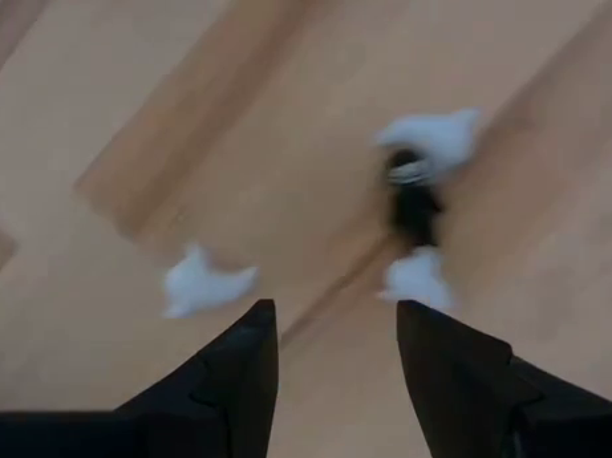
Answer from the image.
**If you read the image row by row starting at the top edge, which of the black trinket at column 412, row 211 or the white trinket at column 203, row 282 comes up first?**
the black trinket

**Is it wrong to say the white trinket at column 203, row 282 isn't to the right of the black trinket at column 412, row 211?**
no

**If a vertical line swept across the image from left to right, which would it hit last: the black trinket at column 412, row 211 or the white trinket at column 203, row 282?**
the black trinket

